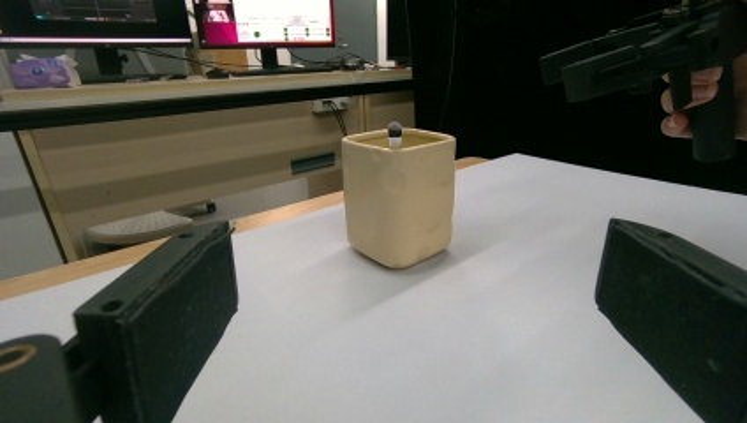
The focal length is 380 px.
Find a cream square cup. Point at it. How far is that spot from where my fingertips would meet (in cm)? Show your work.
Where the fingertips would meet: at (406, 236), depth ≈ 11.4 cm
Cream square cup: at (397, 180), depth ≈ 29.9 cm
Ahead = object depth - fingertip depth = 29.9 - 11.4 = 18.5 cm
Right of the fingertips ≈ 0.8 cm
Down from the fingertips ≈ -3.2 cm
Total distance = sqrt(ahead^2 + right^2 + down^2) = sqrt(18.5^2 + 0.8^2 + (-3.2)^2) = 18.8 cm
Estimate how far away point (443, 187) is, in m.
0.329
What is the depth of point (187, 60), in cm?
166.1
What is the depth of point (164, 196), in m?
1.336
